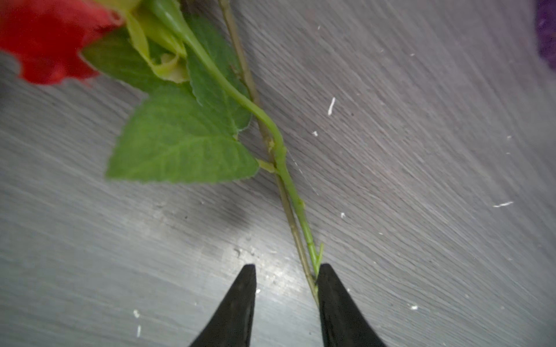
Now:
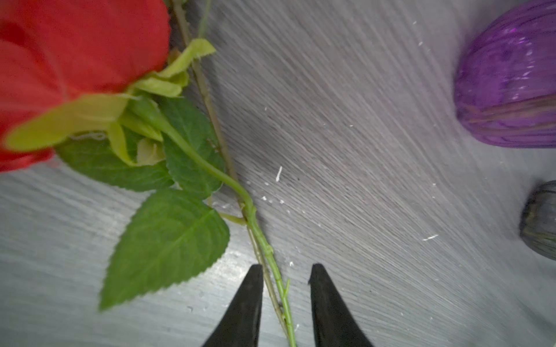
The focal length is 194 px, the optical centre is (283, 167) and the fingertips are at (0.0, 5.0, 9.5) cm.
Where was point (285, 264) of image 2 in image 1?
[336, 214]
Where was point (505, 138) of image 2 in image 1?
out of view
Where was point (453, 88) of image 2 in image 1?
[535, 15]
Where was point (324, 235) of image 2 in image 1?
[379, 185]
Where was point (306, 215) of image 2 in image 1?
[359, 159]
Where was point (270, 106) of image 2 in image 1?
[324, 25]
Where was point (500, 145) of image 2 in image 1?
out of view
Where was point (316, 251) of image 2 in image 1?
[371, 204]
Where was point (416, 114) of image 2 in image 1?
[489, 46]
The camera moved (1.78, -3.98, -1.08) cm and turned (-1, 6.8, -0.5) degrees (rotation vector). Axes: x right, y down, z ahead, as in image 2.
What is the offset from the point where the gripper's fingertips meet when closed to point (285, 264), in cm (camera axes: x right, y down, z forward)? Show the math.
In image 1: (336, 214)
Lens distortion: small
With the camera's turn undone = (336, 214) rotated by (1, -6.8, 0.5) degrees = (311, 210)
Parallax in y = 210 - 264 = -54 px
Pixels from centre = 210 - 167 = 43 px
Depth = (focal length * move down - pixels from centre * move ahead) / parallax = (194 * (-3.98) - 43 * (-1.08)) / (-54) = (-772.12 - (-46.44)) / (-54) = -725.68 / (-54) = 13.4 cm
Right of the camera ≈ 0.1 cm
Down from the camera ≈ 6.3 cm
From the fingertips = (right, down, depth) - fingertips = (0.1, 6.3, 13.4) - (0.0, 5.0, 9.5) = (0.1, 1.3, 3.9) cm
Between the fingers? no
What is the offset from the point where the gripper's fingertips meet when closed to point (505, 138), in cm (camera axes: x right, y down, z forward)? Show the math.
In image 1: out of view, so can't triangulate
Estimated depth ≈ 16.7 cm
Right of the camera ≈ 19.2 cm
Down from the camera ≈ -2.3 cm
From the fingertips = (right, down, depth) - fingertips = (19.2, -2.3, 16.7) - (0.0, 5.0, 9.5) = (19.2, -7.3, 7.2) cm
Between the fingers? no
